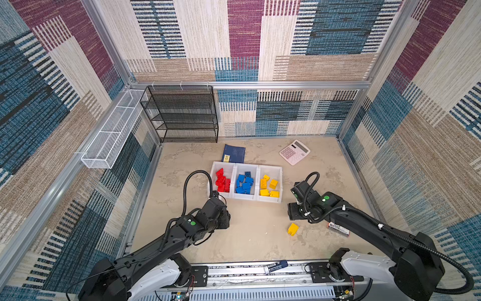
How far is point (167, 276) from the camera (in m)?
0.592
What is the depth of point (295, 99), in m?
1.063
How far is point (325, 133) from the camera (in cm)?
125.7
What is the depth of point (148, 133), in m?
1.157
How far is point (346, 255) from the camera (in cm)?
64.4
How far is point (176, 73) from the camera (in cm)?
92.6
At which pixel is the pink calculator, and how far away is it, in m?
(292, 153), 1.118 m
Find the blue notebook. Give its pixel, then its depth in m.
(231, 153), 1.135 m
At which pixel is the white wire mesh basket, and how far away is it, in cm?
(124, 115), 85.2 cm
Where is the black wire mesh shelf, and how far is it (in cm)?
(177, 113), 111.8 cm
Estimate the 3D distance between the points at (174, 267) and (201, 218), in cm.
18.4
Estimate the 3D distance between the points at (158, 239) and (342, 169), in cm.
97.8
